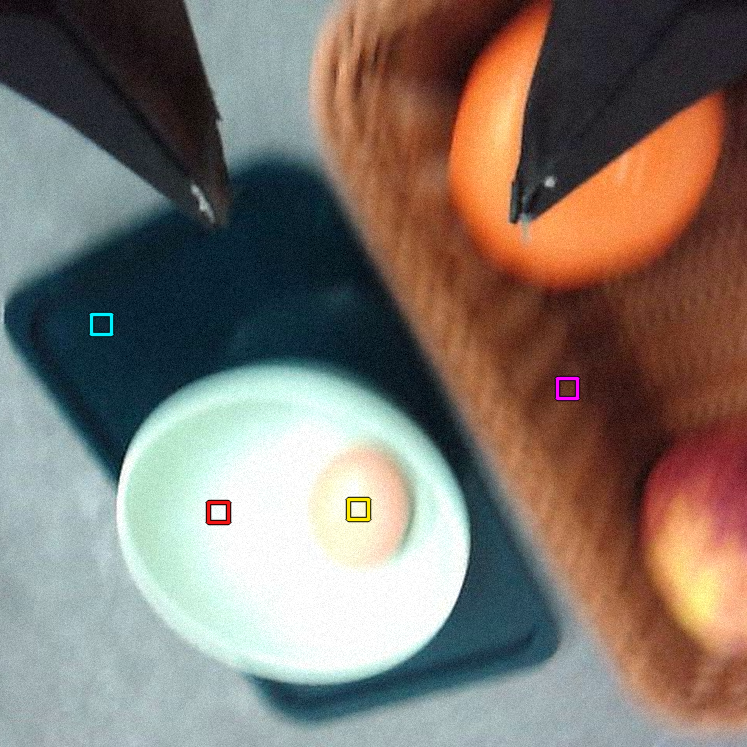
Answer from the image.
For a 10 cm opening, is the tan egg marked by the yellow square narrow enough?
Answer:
Yes.
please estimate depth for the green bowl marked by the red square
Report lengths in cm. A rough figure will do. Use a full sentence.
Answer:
From where the picture was taken, the green bowl marked by the red square is about 32 cm away.
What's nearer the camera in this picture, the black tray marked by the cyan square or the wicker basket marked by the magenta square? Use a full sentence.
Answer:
Depth-wise, of the black tray marked by the cyan square and the wicker basket marked by the magenta square, the nearer is the wicker basket.
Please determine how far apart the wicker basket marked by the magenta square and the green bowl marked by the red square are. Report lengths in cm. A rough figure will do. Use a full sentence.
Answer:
The green bowl marked by the red square lies at a distance from the wicker basket marked by the magenta square of about 16 cm.
